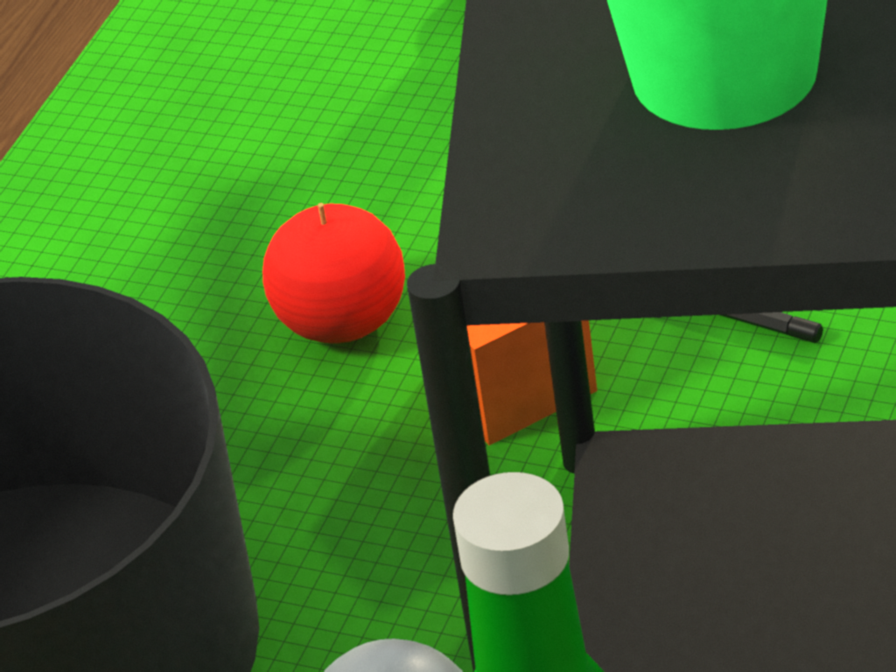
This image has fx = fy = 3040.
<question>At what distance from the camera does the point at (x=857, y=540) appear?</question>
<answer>119.4 cm</answer>
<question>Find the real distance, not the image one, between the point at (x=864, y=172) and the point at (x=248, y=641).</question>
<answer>42.0 cm</answer>
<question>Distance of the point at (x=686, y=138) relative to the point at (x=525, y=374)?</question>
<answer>39.4 cm</answer>
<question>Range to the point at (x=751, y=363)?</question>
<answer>130.4 cm</answer>
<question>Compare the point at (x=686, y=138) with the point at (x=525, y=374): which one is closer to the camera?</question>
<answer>the point at (x=686, y=138)</answer>
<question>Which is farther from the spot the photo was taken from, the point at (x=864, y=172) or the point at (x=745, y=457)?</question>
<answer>the point at (x=745, y=457)</answer>
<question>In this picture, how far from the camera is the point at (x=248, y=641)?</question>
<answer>119.7 cm</answer>
